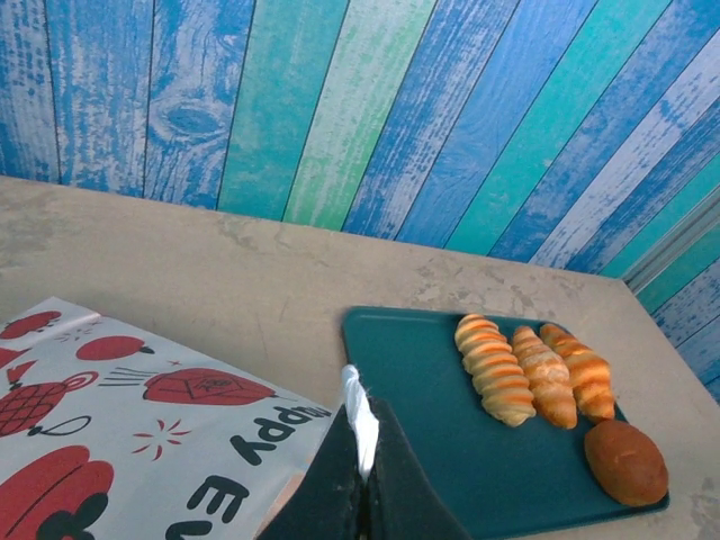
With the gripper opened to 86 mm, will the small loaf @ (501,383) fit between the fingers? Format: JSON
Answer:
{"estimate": true}
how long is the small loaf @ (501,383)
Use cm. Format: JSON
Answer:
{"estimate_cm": 14.3}
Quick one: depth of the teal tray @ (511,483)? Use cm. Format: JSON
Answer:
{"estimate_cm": 45.9}
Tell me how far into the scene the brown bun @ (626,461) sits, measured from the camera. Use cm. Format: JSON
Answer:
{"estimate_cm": 48.0}
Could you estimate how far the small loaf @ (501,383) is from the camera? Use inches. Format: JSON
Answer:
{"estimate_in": 19.8}
